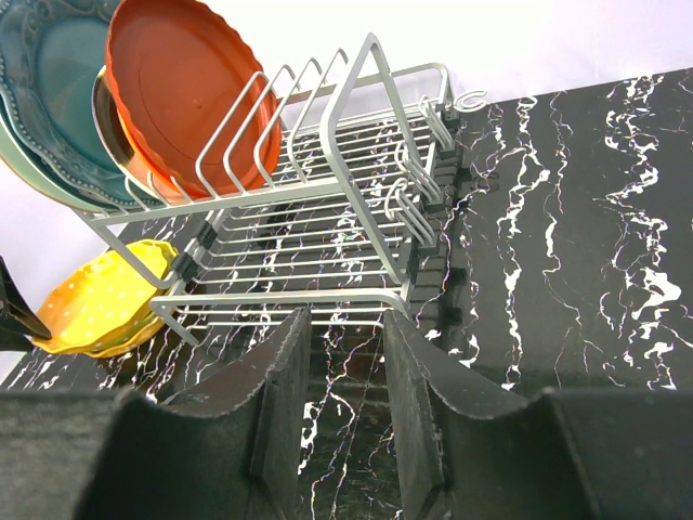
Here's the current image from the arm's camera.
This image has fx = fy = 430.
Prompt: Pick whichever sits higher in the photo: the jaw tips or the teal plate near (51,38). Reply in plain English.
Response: In the photo, the teal plate near (51,38) appears higher than the jaw tips.

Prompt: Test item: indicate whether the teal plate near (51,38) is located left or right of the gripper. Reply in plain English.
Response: Left!

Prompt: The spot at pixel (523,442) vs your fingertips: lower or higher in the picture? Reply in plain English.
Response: The spot at pixel (523,442) is lower in the picture.

